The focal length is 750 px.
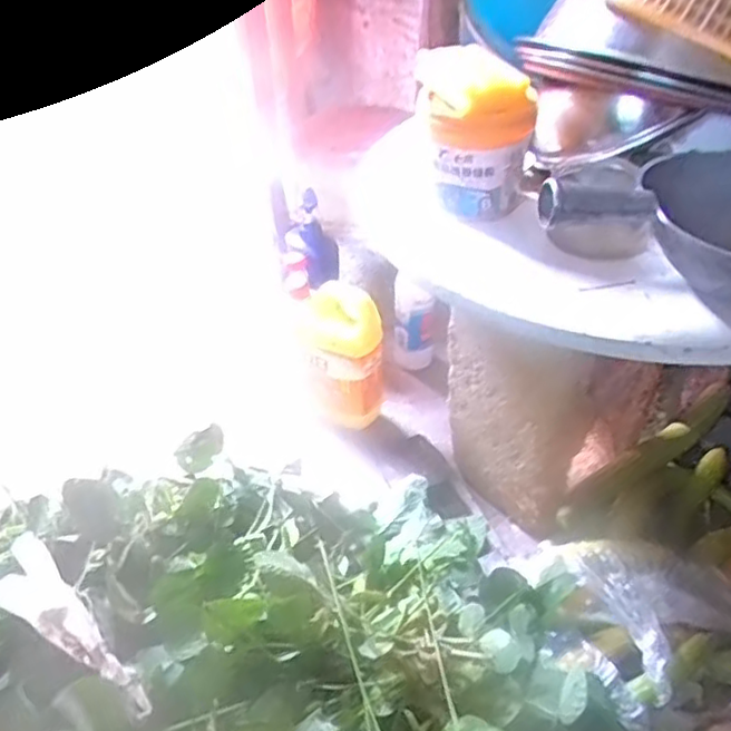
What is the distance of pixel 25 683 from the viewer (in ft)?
2.105

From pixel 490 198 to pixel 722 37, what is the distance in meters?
0.286

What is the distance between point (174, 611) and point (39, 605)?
0.128m

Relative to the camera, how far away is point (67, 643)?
628mm

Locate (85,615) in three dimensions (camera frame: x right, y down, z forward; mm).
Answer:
(-245, 219, 655)

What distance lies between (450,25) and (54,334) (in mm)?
837

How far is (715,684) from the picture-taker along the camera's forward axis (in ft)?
2.604

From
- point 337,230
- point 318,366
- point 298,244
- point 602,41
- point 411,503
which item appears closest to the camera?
point 602,41

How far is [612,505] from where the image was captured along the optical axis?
0.950 metres

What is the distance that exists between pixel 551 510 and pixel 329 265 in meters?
0.529

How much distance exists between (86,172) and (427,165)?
1.132 metres

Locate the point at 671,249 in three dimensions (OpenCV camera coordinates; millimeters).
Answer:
(268, -102, 656)

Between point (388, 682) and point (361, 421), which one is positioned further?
point (361, 421)

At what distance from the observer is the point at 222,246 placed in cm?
131.5

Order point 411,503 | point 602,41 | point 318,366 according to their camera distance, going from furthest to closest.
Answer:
point 318,366 → point 411,503 → point 602,41

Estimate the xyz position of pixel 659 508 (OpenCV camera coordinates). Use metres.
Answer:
(0.384, 0.187, 0.980)

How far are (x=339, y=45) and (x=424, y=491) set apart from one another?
1.425 metres

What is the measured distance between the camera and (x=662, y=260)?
71.3 cm

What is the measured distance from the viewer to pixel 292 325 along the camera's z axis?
107.3 cm

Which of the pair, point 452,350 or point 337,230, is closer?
point 452,350

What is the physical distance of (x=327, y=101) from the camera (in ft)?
6.763

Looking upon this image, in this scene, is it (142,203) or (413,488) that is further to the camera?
(142,203)

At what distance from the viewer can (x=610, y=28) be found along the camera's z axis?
85.5cm
